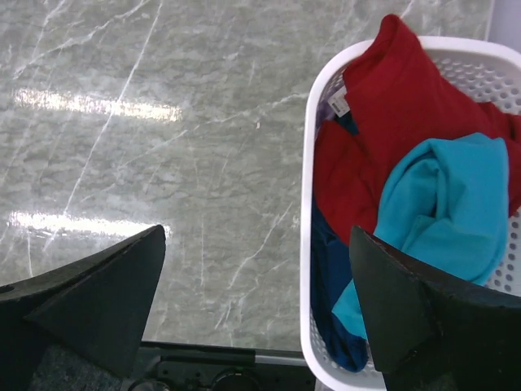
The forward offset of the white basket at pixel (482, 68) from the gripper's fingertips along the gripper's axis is 218 millimetres.
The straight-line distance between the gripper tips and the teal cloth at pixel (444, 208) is 168 millimetres.
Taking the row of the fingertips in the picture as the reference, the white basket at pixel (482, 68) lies above it.
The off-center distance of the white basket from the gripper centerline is 218 millimetres right.
